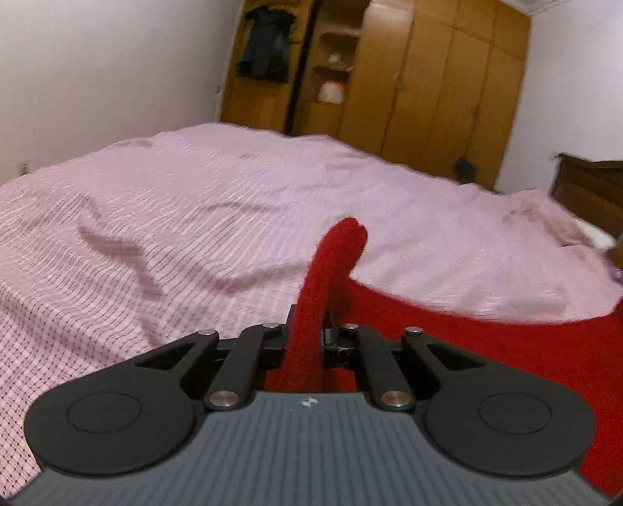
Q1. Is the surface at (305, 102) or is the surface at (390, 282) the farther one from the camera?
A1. The surface at (305, 102)

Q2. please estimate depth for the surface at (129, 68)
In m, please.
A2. 1.46 m

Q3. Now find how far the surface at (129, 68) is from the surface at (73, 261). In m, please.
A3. 2.05 m

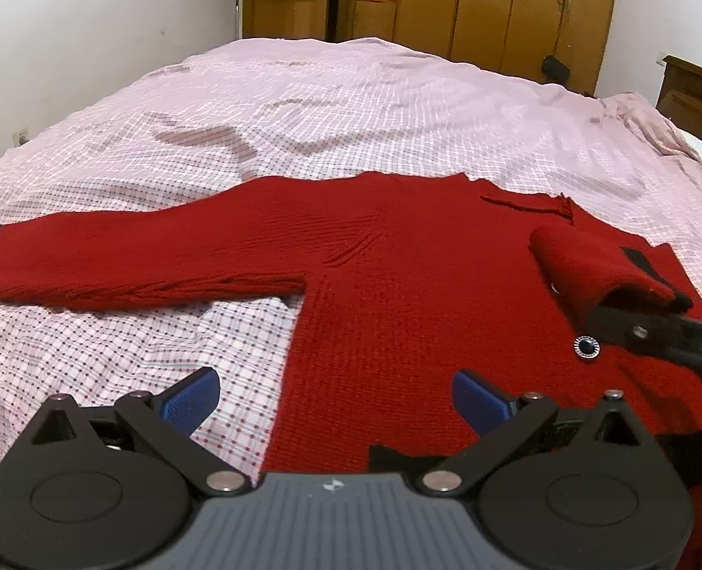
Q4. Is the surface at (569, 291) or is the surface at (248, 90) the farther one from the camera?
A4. The surface at (248, 90)

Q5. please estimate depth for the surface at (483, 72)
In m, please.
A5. 1.11 m

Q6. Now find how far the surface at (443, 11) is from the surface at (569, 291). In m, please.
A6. 2.65 m

